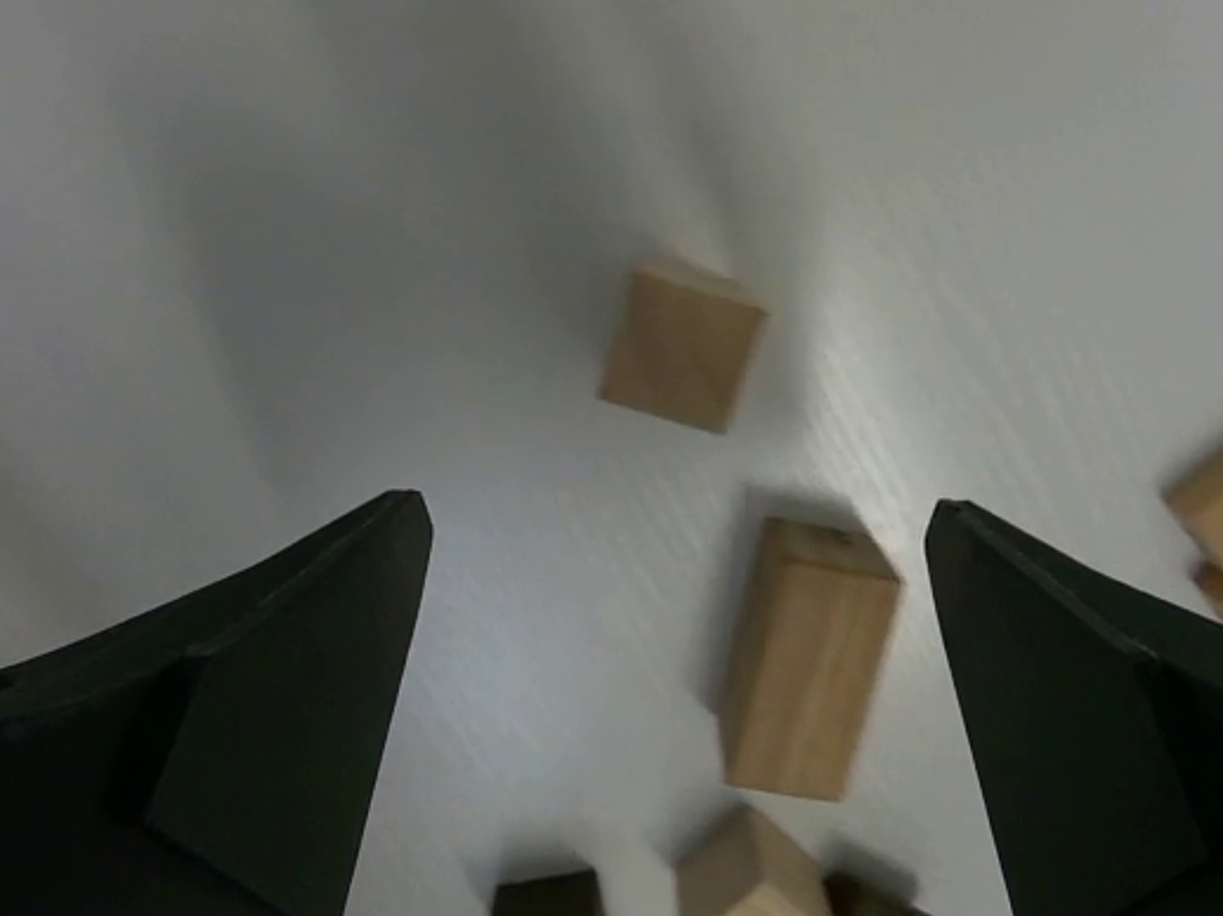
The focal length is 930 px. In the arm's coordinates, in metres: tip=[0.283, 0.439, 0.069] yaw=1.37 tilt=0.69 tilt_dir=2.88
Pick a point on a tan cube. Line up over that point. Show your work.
Tan cube: pixel (683, 343)
Going straight down, the gripper lands at: (655, 415)
Gap right in the picture ≈ 0.005 m
Gap up in the picture ≈ 0.021 m
Picture right, in the arm's axes = (cos(yaw), sin(yaw)) = (cos(1.37), sin(1.37)) = (0.199, 0.980)
Picture up, in the arm's axes = (-sin(yaw), cos(yaw)) = (-0.980, 0.199)
Move = gap right × picture right + gap up × picture up = 0.005 × (0.199, 0.980) + 0.021 × (-0.980, 0.199) = (-0.020, 0.009) m
Goal = tip + move = (0.283, 0.439) + (-0.020, 0.009) = (0.263, 0.448) m
Distance to move = √((-0.020)² + 0.009²) = 0.022 m
Lined up before moving (within 0.02 m)? 0.022 ≥ 0.02, so no
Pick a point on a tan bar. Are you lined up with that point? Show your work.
Tan bar: pixel (808, 657)
Going straight down, the gripper lands at: (655, 415)
Gap right in the picture ≈ 0.034 m
Gap up in the picture ≈ -0.052 m
Picture right, in the arm's axes = (cos(yaw), sin(yaw)) = (cos(1.37), sin(1.37)) = (0.199, 0.980)
Picture up, in the arm's axes = (-sin(yaw), cos(yaw)) = (-0.980, 0.199)
Move = gap right × picture right + gap up × picture up = 0.034 × (0.199, 0.980) + (-0.052) × (-0.980, 0.199) = (0.058, 0.023) m
Goal = tip + move = (0.283, 0.439) + (0.058, 0.023) = (0.341, 0.462) m
Distance to move = √(0.058² + 0.023²) = 0.062 m
Lined up (within 0.02 m)? 0.062 ≥ 0.02, so no
